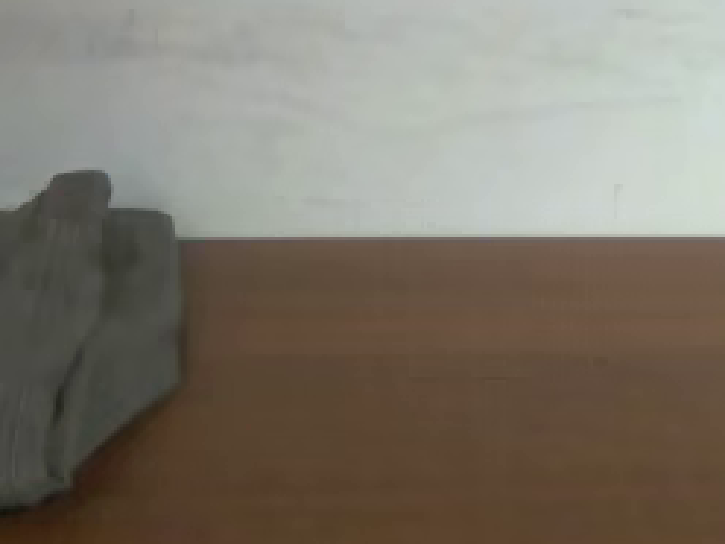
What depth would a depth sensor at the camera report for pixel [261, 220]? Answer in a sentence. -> It's roughly 63.7cm from the lens.
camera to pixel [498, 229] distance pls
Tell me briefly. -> 63.1cm.
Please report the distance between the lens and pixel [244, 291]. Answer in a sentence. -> I'd say 57.2cm.
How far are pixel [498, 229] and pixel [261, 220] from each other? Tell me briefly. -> Looks like 15.3cm.
